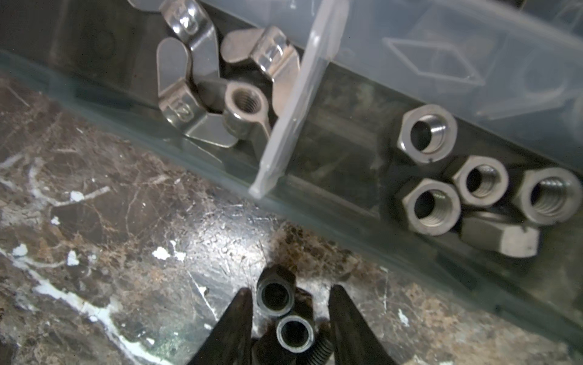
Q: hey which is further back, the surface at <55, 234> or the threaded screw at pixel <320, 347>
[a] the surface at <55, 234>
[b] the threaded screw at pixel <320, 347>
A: [a]
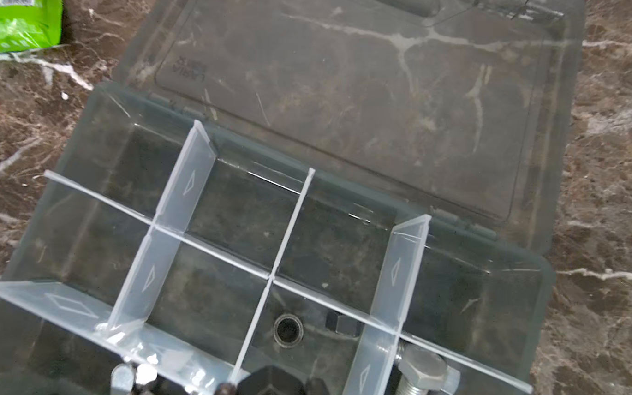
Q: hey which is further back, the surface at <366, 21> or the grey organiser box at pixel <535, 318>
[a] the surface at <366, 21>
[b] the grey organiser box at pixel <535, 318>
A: [a]
